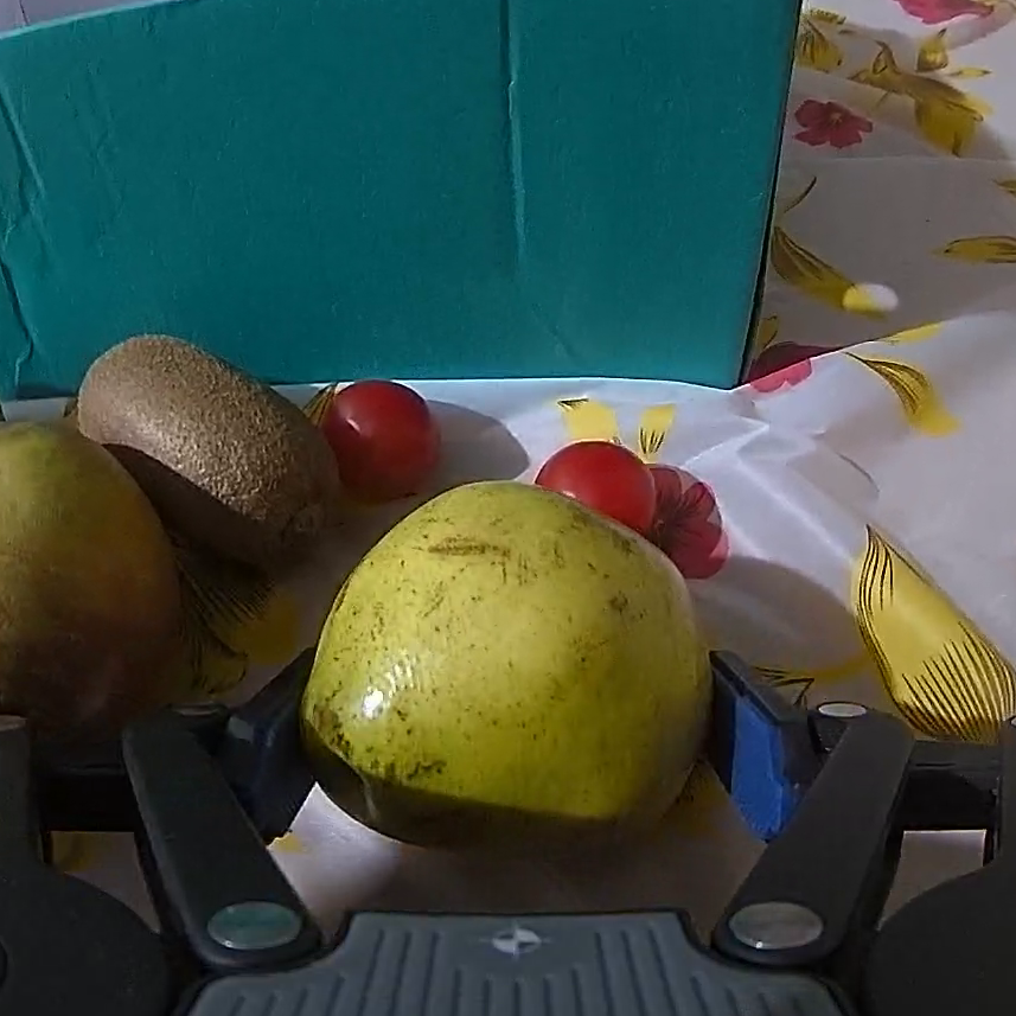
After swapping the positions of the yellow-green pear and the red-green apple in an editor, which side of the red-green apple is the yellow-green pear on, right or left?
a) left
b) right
a

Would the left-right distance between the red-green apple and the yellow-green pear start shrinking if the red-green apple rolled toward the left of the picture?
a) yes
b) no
b

